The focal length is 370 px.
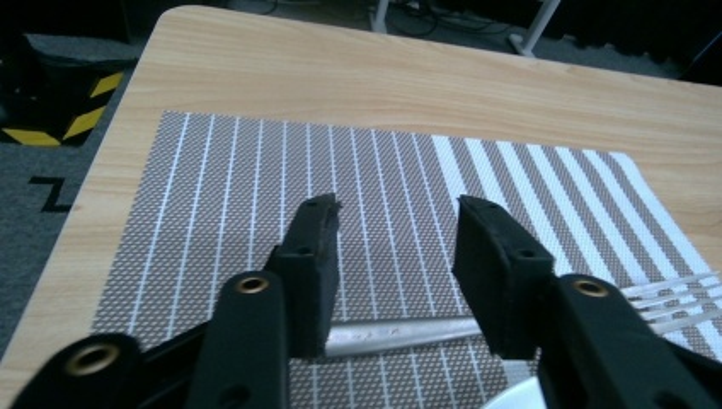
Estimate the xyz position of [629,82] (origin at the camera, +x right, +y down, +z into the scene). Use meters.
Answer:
(0.249, -0.114, 0.339)

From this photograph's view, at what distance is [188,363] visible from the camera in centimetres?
6.3

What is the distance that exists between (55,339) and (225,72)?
16.5 centimetres

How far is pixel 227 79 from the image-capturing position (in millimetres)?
222

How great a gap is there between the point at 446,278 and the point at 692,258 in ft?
0.518

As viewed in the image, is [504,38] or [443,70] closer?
[443,70]

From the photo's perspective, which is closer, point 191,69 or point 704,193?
point 191,69

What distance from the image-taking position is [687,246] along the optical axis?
0.218 meters

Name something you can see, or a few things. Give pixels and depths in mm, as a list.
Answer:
- fork (401, 334): 147 mm

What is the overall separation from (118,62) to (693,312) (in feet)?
4.450

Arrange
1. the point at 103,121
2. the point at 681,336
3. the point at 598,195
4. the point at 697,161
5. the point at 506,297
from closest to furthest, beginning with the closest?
the point at 506,297 < the point at 681,336 < the point at 598,195 < the point at 697,161 < the point at 103,121

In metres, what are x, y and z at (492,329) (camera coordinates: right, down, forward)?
(0.029, 0.028, 0.081)

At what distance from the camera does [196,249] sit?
15.2 centimetres

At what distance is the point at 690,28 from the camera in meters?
1.976

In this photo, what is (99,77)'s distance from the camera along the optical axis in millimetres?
1038

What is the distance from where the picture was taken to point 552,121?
27.0cm

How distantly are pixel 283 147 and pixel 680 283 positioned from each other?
0.742ft

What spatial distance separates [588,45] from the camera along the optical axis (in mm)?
1998
